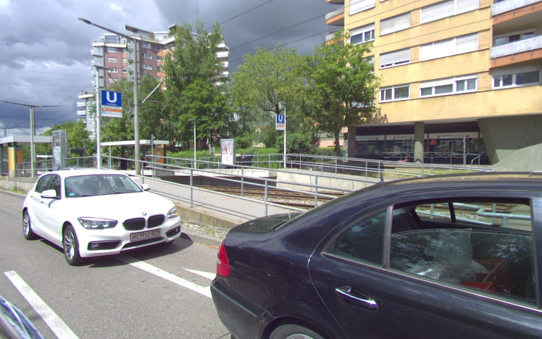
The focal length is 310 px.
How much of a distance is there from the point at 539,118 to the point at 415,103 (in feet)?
24.8

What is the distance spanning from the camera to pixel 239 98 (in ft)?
128

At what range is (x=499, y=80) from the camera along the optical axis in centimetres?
2101

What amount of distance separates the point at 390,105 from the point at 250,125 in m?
39.8

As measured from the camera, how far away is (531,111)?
19912 millimetres

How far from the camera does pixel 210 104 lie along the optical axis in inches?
2017

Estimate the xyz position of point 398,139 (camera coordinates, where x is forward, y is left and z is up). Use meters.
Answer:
(29.16, -11.82, 2.72)

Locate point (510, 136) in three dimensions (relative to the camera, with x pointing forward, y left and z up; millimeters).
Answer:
(21749, -16420, 2250)

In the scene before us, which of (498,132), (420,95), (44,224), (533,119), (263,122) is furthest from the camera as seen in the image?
(263,122)

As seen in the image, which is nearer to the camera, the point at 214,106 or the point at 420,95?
the point at 420,95

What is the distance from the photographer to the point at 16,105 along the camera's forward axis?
3885 cm

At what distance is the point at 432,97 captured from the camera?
78.4ft

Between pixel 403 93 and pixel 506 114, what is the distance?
10.3 m

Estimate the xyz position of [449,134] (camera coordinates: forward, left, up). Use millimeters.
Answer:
(26614, -15030, 2908)

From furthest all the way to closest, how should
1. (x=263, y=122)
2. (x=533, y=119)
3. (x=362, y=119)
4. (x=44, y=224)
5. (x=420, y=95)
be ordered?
1. (x=263, y=122)
2. (x=362, y=119)
3. (x=420, y=95)
4. (x=533, y=119)
5. (x=44, y=224)

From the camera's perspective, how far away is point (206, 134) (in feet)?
161

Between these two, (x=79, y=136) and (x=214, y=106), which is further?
(x=79, y=136)

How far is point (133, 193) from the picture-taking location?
5788 mm

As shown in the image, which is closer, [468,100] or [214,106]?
[468,100]

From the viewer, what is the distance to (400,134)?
2904 cm

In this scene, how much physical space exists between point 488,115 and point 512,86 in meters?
2.22

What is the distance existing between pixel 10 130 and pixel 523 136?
7995 cm

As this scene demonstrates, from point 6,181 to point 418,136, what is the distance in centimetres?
3156
